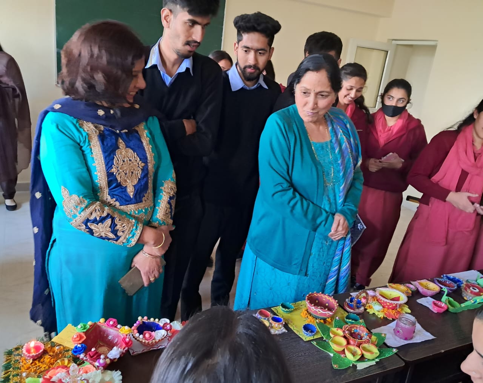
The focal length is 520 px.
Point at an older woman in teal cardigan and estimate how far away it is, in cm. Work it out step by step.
Pixel: (303, 195)
Edge pixels: (284, 300), (327, 56)
Apparent span = √((327 - 284)² + (300 - 56)²) = 248 px
True span ≈ 104.6 cm
Distance from the camera = focal length · true span / apparent span = 520 · 104.6 / 248 = 219.3 cm
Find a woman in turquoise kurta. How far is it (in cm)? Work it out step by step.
Pixel: (101, 186)
Edge pixels: (96, 319), (103, 22)
Apparent span = √((103 - 96)² + (319 - 22)²) = 297 px
True span ≈ 108.1 cm
Distance from the camera = focal length · true span / apparent span = 520 · 108.1 / 297 = 189.3 cm
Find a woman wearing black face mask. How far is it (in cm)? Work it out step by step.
Pixel: (385, 177)
Edge pixels: (362, 288), (403, 80)
Apparent span = √((403 - 362)² + (288 - 80)²) = 212 px
True span ≈ 125.1 cm
Distance from the camera = focal length · true span / apparent span = 520 · 125.1 / 212 = 306.8 cm
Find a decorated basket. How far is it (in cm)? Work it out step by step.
Pixel: (101, 342)
Edge pixels: (74, 346), (129, 337)
Apparent span = √((129 - 74)² + (346 - 337)²) = 56 px
True span ≈ 18.1 cm
Distance from the camera = focal length · true span / apparent span = 520 · 18.1 / 56 = 168.1 cm
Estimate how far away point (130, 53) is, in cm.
178.9
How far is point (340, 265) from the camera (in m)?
2.246
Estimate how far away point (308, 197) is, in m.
2.170
